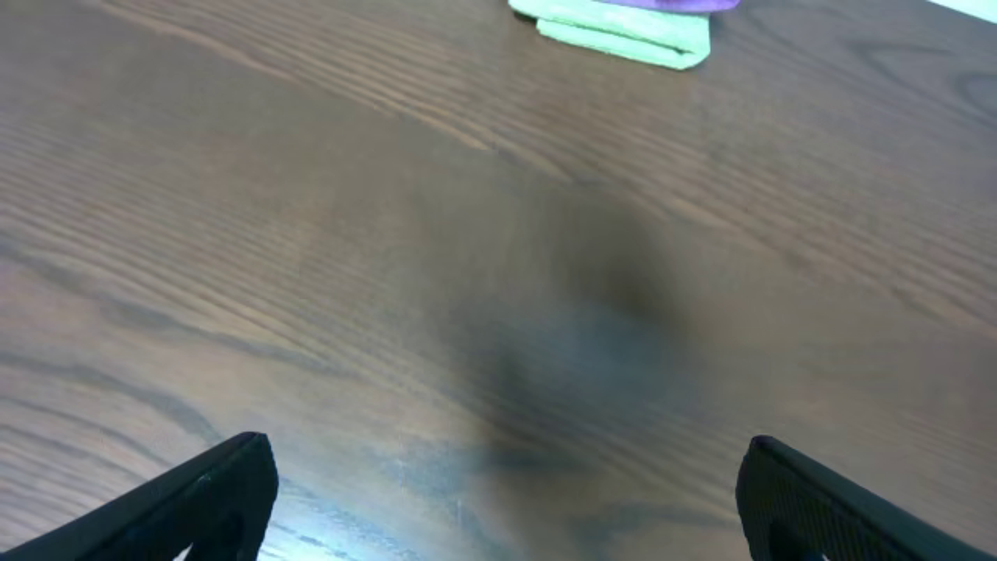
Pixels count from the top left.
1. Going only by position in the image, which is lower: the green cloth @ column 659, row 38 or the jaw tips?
the jaw tips
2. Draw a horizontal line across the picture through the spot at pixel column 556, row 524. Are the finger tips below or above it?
above
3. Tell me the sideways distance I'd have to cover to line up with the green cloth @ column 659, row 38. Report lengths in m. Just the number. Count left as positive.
-0.124
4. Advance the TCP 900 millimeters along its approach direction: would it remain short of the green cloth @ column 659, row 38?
no
